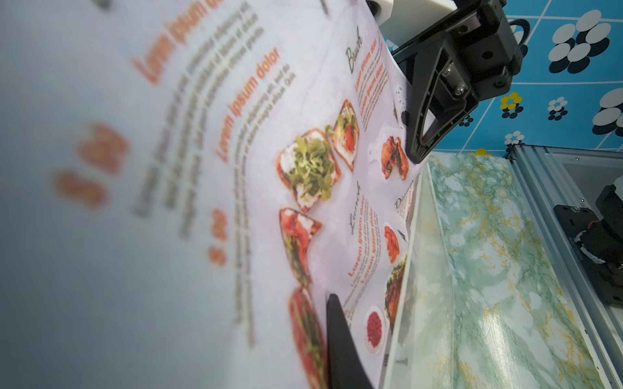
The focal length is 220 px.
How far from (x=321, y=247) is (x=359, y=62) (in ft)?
0.309

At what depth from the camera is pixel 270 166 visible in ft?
0.239

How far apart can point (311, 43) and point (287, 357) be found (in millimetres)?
102

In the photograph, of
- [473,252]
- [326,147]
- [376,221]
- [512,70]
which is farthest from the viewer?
[473,252]

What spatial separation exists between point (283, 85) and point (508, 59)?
0.606 feet

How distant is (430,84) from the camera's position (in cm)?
16.2

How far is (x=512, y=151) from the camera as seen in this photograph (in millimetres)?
656

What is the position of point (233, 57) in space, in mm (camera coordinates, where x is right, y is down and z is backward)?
(-25, -33, -61)

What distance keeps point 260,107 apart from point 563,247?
64.9cm

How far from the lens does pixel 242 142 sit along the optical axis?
6.5 centimetres

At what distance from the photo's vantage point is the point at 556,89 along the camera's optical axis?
53.8cm

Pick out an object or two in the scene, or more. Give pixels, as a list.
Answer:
- menu (118, 202)

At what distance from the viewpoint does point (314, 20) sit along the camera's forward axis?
3.46 inches

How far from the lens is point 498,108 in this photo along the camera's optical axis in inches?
23.50

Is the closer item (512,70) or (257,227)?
(257,227)

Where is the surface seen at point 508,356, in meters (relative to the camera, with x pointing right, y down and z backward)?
(0.288, 0.253, -0.337)

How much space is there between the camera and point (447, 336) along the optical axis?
0.359 m

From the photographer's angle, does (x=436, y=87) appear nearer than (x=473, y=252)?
Yes
